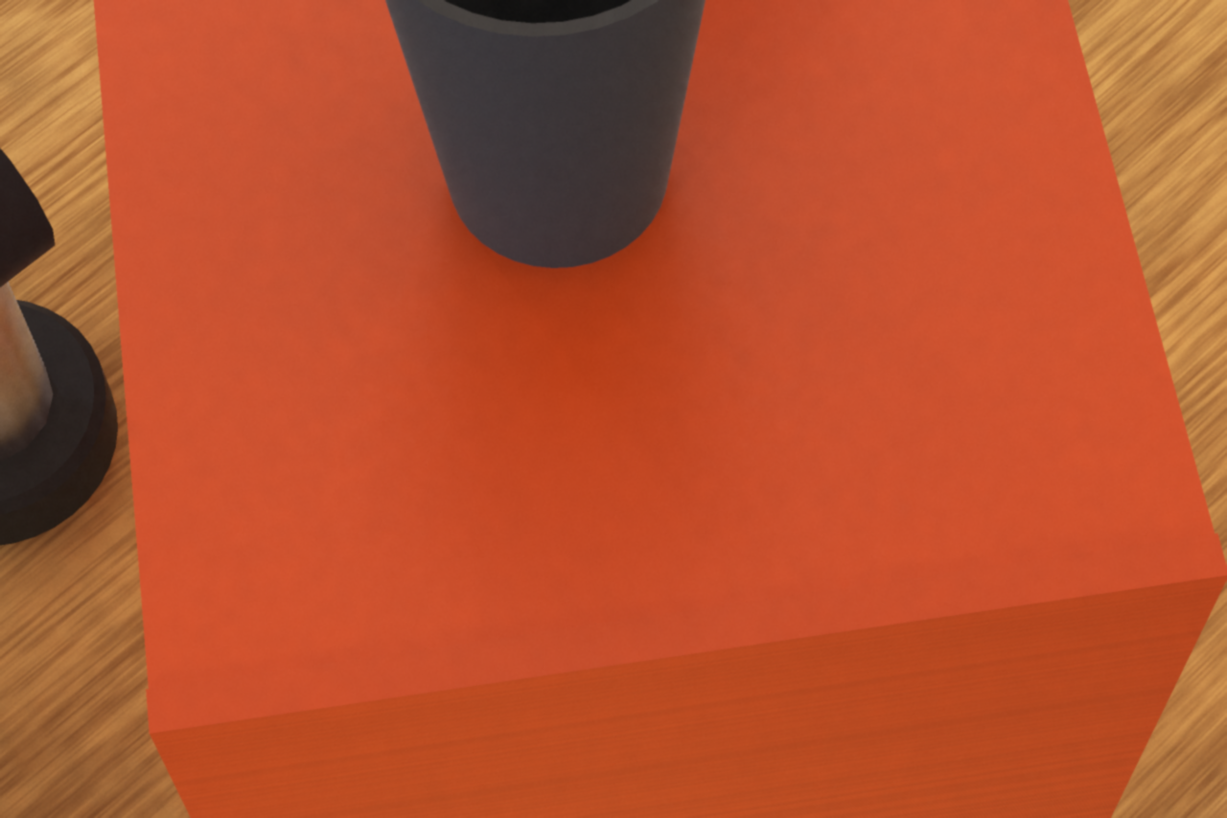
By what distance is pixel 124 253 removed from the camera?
0.617 m

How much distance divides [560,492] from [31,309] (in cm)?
55.2

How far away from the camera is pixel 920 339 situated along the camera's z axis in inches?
23.80

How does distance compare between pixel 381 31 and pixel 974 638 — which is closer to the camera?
pixel 974 638

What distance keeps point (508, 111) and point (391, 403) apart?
8.6cm

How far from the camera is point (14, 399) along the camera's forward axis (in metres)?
1.033

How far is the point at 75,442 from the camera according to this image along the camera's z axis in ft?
3.489

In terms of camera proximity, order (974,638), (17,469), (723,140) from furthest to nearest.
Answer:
(17,469), (723,140), (974,638)

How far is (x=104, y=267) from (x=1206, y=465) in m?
0.463

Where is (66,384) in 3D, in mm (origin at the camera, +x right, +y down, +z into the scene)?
(-217, -10, 1075)

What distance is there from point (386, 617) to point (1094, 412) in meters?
0.161

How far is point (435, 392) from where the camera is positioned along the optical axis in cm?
60.0

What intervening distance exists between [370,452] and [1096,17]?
67.6 centimetres

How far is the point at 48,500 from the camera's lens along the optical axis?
3.482 feet

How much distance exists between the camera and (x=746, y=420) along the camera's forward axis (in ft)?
1.955

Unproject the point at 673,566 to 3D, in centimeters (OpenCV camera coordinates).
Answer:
(1.3, 3.4, 58.1)

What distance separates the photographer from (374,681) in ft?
1.867

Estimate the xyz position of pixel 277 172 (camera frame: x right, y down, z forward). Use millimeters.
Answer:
(-78, -55, 626)

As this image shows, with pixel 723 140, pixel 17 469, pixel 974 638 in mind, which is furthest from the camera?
pixel 17 469

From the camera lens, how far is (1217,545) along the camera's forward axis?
1.905 feet
